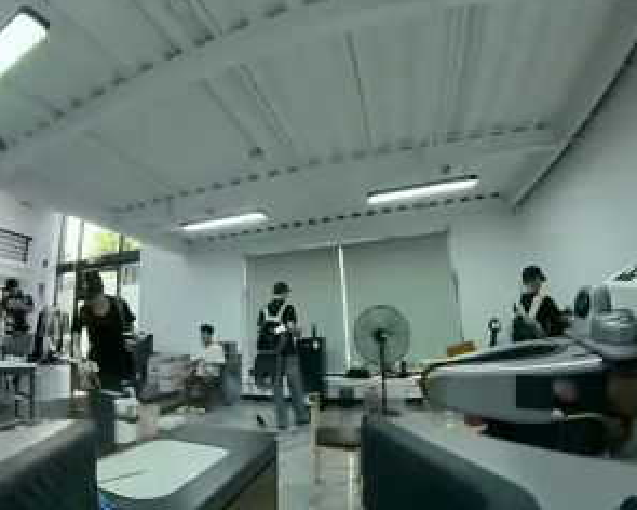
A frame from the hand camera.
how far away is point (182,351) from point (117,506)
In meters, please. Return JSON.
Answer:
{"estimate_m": 5.631}
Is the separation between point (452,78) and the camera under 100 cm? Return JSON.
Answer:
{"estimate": false}
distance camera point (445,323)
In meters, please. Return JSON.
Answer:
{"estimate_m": 5.211}
